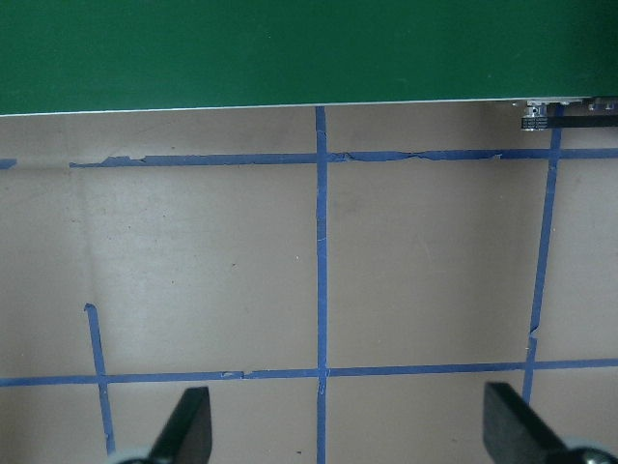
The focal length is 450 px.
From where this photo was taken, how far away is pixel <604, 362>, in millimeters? 509 mm
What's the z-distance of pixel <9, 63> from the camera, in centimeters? 35 cm
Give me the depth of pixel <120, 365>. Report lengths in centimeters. 49 cm
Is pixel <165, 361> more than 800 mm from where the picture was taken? no
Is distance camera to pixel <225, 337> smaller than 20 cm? no
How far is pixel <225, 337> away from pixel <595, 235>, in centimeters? 41 cm
